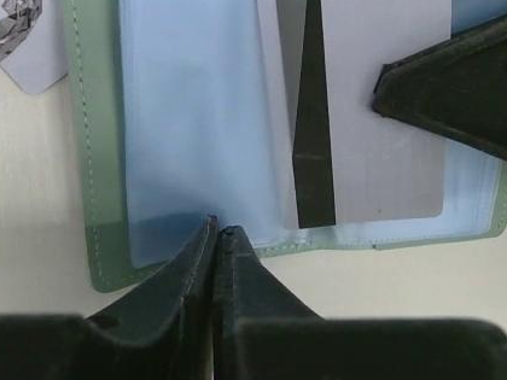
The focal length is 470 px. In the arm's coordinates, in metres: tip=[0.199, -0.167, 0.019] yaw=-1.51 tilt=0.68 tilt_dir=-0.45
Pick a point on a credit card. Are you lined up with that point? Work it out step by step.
Credit card: pixel (383, 15)
Where the gripper would land, going straight down: (217, 231)
Offset right in the picture ≈ 0.048 m
Offset up in the picture ≈ 0.066 m
Picture right, in the arm's axes = (cos(yaw), sin(yaw)) = (cos(-1.51), sin(-1.51)) = (0.061, -0.998)
Picture up, in the arm's axes = (-sin(yaw), cos(yaw)) = (0.998, 0.061)
Move = offset right × picture right + offset up × picture up = 0.048 × (0.061, -0.998) + 0.066 × (0.998, 0.061) = (0.069, -0.044) m
Target = tip + move = (0.199, -0.167) + (0.069, -0.044) = (0.268, -0.211) m
Length of the move = √(0.069² + (-0.044)²) = 0.082 m
Lined up (within 0.02 m)? 0.082 ≥ 0.02, so no
